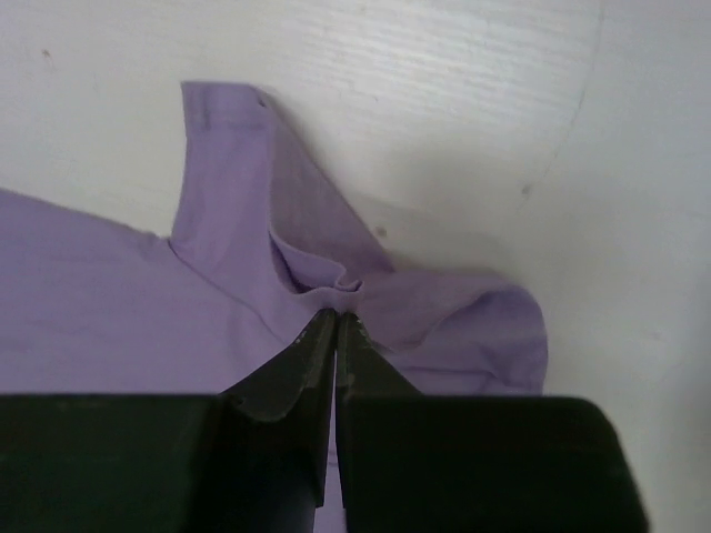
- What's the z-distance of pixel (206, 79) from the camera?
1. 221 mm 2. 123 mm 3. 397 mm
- 1
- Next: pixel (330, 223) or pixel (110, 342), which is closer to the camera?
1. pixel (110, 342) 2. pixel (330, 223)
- 2
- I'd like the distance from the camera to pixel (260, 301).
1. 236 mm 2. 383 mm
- 1
